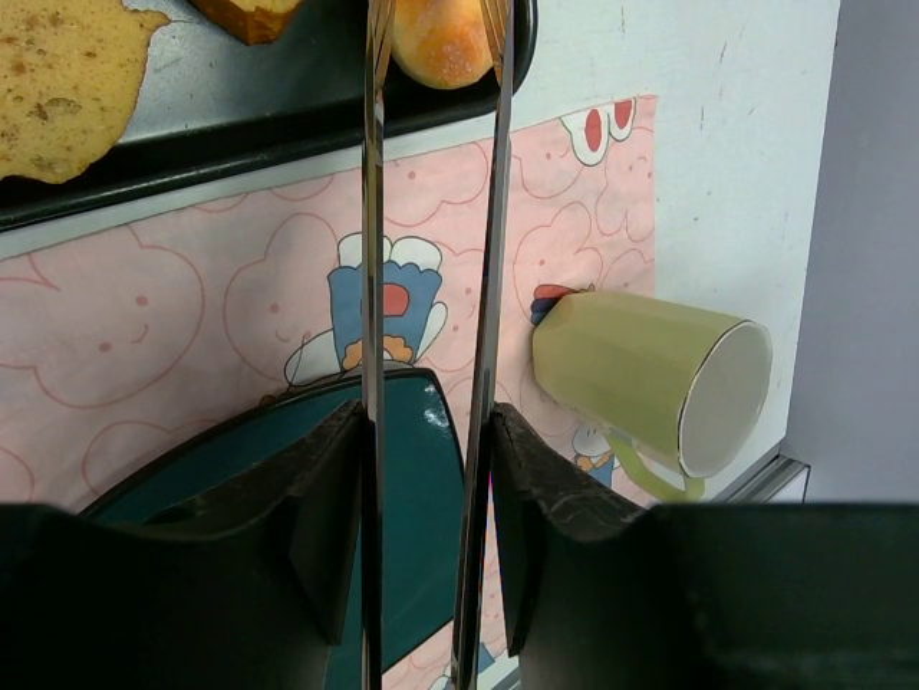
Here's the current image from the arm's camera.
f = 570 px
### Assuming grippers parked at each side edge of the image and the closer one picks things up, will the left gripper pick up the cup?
no

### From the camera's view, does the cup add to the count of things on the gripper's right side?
yes

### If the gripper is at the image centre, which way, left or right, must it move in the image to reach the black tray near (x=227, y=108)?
left

